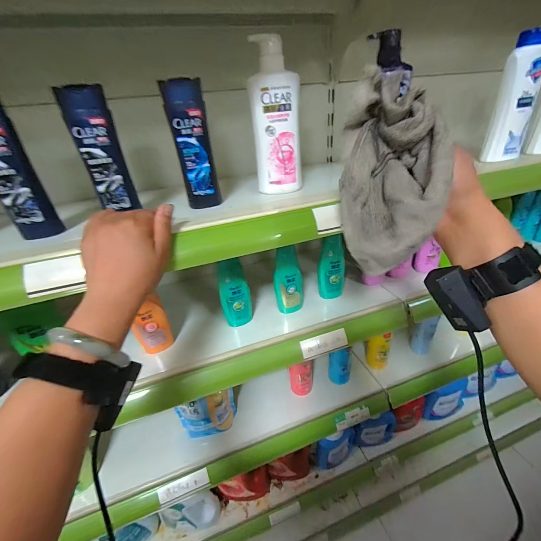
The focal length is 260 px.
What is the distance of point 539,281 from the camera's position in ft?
0.817

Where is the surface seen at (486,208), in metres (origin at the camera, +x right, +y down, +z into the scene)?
(0.216, -0.062, 0.264)

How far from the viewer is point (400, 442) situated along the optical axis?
91.9 centimetres

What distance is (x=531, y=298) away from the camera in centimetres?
25.4

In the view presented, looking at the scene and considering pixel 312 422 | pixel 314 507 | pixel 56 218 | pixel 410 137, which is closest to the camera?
pixel 410 137

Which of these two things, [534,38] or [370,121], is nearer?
[370,121]

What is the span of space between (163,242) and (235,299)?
226 mm

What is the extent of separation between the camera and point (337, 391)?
0.772 meters

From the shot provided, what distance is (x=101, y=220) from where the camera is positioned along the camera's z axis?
29.6 cm

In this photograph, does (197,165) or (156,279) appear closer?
(156,279)

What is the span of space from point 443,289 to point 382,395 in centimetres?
55.4

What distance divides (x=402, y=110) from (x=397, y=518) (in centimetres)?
144.9

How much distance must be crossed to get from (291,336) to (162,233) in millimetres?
299

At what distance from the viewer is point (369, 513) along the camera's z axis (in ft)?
3.473

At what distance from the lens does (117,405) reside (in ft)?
0.909

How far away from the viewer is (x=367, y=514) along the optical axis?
3.464 feet

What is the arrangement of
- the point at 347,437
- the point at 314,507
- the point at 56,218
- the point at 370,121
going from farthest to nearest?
1. the point at 314,507
2. the point at 347,437
3. the point at 56,218
4. the point at 370,121

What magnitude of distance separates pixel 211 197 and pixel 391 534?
4.657 ft

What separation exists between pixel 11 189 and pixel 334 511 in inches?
54.54

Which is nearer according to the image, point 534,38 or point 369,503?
point 534,38

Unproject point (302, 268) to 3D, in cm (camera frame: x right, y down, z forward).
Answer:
(8.1, -0.5, 66.4)

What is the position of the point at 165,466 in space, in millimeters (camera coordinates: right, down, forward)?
(-272, 507, 681)

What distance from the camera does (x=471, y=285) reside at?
0.869 feet
